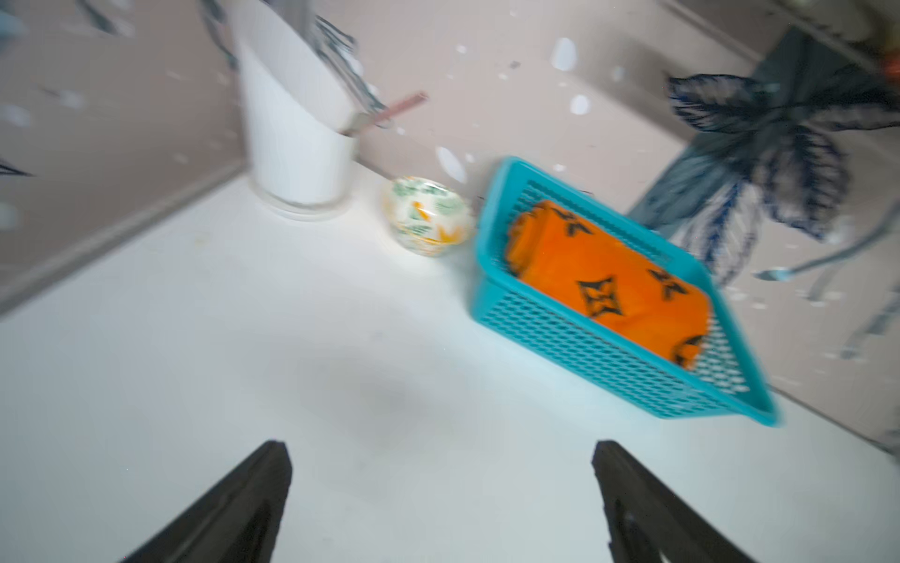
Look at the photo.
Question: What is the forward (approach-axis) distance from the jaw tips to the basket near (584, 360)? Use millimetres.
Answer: I'd say 219 mm.

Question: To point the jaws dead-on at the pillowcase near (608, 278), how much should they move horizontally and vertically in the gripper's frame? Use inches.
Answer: It's 8.2 in to the right and 3.8 in down.

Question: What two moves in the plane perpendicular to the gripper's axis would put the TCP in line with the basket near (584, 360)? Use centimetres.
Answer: The sideways and vertical offset from the gripper's axis to the basket near (584, 360) is 15.9 cm to the right and 15.6 cm down.

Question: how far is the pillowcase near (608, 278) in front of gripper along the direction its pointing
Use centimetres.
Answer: Still 29.5 cm.

